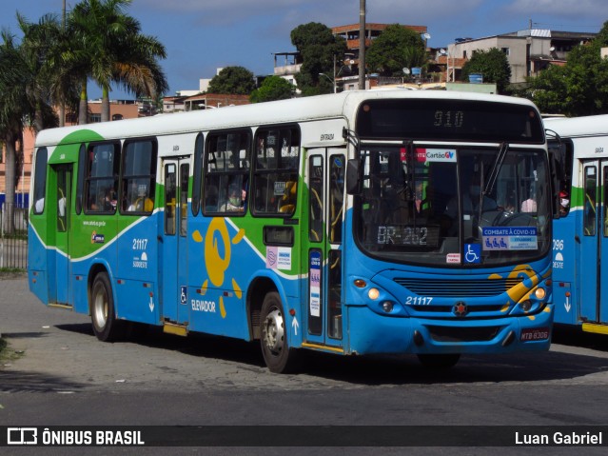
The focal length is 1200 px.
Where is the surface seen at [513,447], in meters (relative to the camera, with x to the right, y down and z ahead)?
(1.55, 1.62, 8.88)

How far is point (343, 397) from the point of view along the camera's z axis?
462 inches

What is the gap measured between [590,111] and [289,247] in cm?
5554

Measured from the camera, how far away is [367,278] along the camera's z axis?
1232cm

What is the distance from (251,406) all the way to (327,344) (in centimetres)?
198

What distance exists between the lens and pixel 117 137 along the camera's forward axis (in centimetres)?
1817

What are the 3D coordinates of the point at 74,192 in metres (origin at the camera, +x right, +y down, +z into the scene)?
(-3.70, -0.57, 19.39)

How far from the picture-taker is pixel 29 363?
50.0 feet

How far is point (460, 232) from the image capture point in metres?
12.6

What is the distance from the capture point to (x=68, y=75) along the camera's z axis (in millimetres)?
41847

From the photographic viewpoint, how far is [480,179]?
41.8ft

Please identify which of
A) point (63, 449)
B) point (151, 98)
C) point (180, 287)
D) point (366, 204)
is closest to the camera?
point (63, 449)

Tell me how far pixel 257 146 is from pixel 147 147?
10.8 ft

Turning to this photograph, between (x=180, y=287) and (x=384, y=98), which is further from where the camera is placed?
(x=180, y=287)

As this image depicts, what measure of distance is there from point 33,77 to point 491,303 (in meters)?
36.0

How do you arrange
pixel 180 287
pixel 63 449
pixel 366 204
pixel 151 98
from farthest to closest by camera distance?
pixel 151 98 → pixel 180 287 → pixel 366 204 → pixel 63 449

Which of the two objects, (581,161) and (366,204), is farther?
(581,161)

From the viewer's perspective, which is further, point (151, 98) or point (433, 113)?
point (151, 98)

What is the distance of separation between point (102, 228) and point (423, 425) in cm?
957

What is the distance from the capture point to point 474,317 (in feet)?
41.4

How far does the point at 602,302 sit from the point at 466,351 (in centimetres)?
429

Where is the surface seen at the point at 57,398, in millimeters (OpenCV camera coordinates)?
(-2425, 1676, 11829)

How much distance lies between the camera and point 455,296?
12515 mm
